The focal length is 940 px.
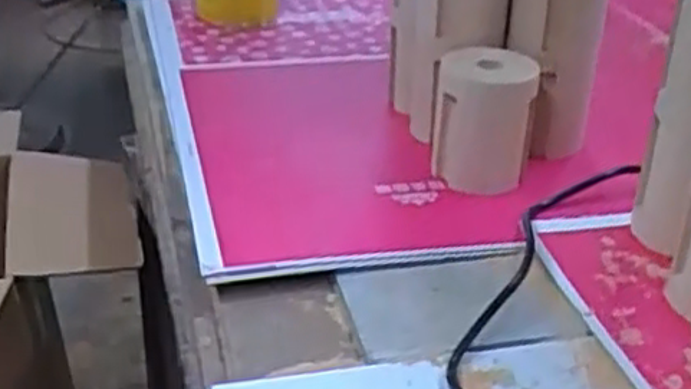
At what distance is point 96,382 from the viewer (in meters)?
1.667

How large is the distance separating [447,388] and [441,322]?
0.074 m

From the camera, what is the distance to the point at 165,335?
0.978m

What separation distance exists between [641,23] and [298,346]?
892mm

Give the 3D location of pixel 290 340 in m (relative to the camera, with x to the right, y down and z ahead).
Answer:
(-0.036, 0.097, 0.621)

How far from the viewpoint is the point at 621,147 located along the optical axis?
1009mm

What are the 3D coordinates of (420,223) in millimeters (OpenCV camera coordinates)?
(63, 24, 785)

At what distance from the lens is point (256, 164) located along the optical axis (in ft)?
3.017

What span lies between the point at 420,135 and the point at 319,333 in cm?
33.5

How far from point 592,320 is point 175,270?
12.46 inches

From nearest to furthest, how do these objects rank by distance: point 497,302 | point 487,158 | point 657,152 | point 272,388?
1. point 272,388
2. point 497,302
3. point 657,152
4. point 487,158

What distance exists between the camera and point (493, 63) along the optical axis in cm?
80.4

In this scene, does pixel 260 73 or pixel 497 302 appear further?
pixel 260 73

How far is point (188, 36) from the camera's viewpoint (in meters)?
1.216

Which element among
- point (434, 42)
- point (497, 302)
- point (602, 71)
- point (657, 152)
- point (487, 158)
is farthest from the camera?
point (602, 71)

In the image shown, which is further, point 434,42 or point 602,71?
point 602,71

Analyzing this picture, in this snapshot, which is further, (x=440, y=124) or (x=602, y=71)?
(x=602, y=71)

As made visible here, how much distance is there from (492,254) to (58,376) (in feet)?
1.627

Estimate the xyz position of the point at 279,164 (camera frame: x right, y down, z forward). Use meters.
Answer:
(-0.065, -0.029, 0.927)

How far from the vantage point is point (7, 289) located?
2.809 ft

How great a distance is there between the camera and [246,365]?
1.956ft

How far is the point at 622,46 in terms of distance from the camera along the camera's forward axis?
3.947 feet

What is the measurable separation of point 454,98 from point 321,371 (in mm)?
280
